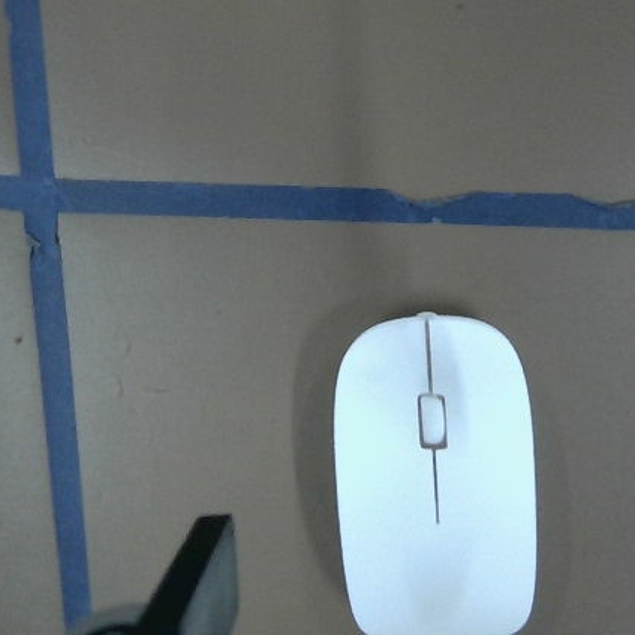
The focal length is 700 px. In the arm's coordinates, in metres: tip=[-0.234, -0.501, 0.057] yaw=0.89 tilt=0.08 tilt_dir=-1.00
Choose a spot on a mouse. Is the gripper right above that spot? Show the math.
Mouse: at (433, 471)
Where the gripper would land: (436, 455)
Gap right in the picture ≈ 0.000 m
Gap up in the picture ≈ -0.004 m
Picture right, in the arm's axes = (cos(yaw), sin(yaw)) = (cos(0.89), sin(0.89)) = (0.629, 0.777)
Picture up, in the arm's axes = (-sin(yaw), cos(yaw)) = (-0.777, 0.629)
Move = gap right × picture right + gap up × picture up = 0.000 × (0.629, 0.777) + (-0.004) × (-0.777, 0.629) = (0.003, -0.003) m
New position = tip + move = (-0.234, -0.501) + (0.003, -0.003) = (-0.231, -0.504) m
Length of the move = √(0.003² + (-0.003)²) = 0.004 m
Lined up (within 0.02 m)? 0.004 < 0.02, so yes
